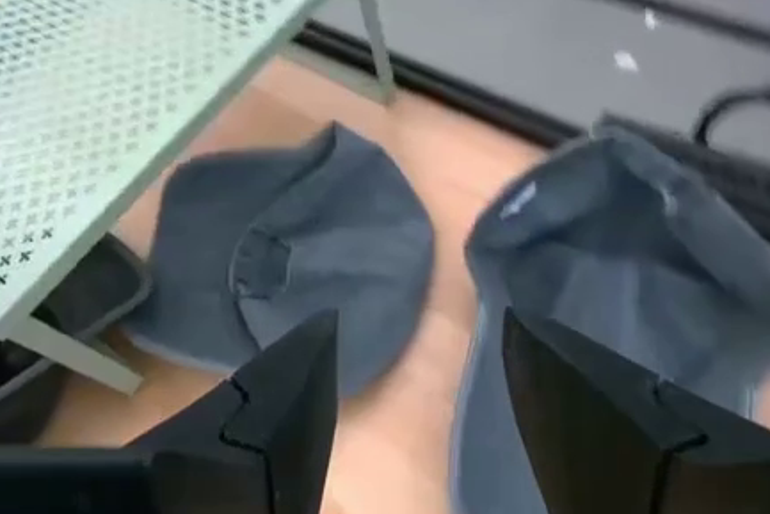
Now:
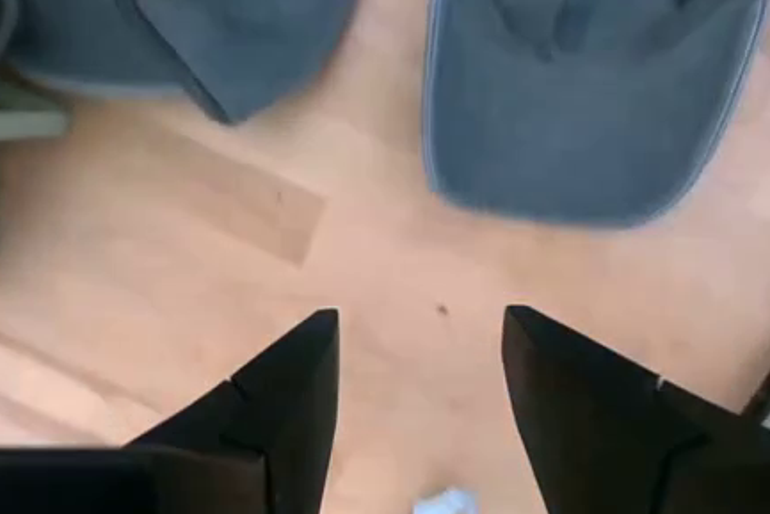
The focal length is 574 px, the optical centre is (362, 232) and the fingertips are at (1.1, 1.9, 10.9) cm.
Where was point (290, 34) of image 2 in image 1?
[352, 351]
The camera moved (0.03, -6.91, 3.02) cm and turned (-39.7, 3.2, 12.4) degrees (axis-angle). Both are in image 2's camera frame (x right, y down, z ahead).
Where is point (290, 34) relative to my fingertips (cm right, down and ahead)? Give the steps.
Match in image 1: (352, 351)
Lens distortion: small
Without the rotation = (352, 351) rotated by (39.7, -3.2, -12.4) degrees = (297, -66)
Shift in y = -66 - 34 = -100 px
Pixels from centre = -66 - 232 = -298 px
Depth = (focal length * move down - pixels from centre * move ahead) / shift = (574 * (-6.91) - (-298) * 3.02) / (-100) = (-3966.34 - (-899.96)) / (-100) = -3066.38 / (-100) = 30.7 cm
Right of the camera = (x - centre x) * depth / focal length = (290 - 362) * 30.7 / 574 = -3.9 cm
Down from the camera = (y - centre y) * depth / focal length = (34 - 232) * 30.7 / 574 = -10.6 cm
Offset = (right, down, depth) - fingertips = (-3.9, -10.6, 30.7) - (1.1, 1.9, 10.9) = (-5.0, -12.5, 19.8) cm
Would the fingertips close on that exact spot? no
